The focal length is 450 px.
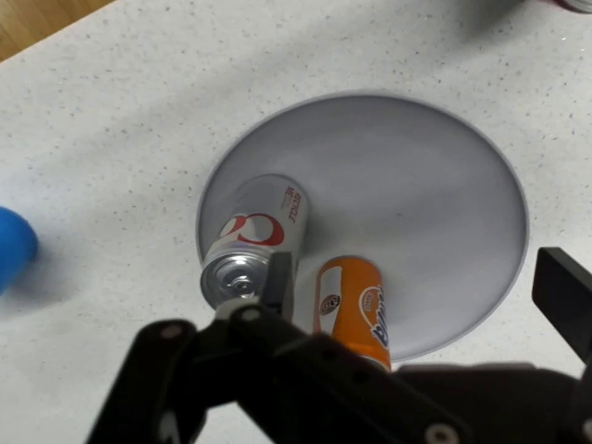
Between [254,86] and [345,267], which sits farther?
[345,267]

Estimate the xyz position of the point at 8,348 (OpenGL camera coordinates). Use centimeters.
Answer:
(-29.2, -12.9, -48.5)

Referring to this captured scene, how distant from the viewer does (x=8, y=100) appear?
337mm

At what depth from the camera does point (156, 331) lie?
0.109 m

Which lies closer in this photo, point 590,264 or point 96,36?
point 96,36

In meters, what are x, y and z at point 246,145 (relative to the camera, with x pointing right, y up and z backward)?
(-0.035, 0.055, -0.326)

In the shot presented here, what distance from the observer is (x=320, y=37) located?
0.292 metres

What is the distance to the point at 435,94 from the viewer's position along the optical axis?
30.4 centimetres

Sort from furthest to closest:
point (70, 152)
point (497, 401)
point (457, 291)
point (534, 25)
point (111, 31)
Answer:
point (457, 291)
point (70, 152)
point (111, 31)
point (534, 25)
point (497, 401)

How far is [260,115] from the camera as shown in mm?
325

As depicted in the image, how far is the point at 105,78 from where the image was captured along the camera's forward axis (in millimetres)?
321

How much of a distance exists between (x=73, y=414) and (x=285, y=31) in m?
0.490

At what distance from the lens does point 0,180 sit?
37.5 cm

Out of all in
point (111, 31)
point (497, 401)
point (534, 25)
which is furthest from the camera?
point (111, 31)

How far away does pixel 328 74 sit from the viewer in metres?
0.304

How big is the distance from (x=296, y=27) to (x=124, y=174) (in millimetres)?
175

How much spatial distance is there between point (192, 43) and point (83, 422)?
46.3 cm

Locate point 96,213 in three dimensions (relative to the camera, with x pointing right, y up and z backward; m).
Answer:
(-0.163, 0.007, -0.384)

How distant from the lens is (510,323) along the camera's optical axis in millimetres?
411

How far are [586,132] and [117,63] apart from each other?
1.088 feet

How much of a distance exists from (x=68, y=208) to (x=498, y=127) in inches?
13.49

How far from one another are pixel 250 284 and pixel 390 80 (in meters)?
0.165

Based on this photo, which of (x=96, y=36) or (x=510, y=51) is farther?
(x=96, y=36)
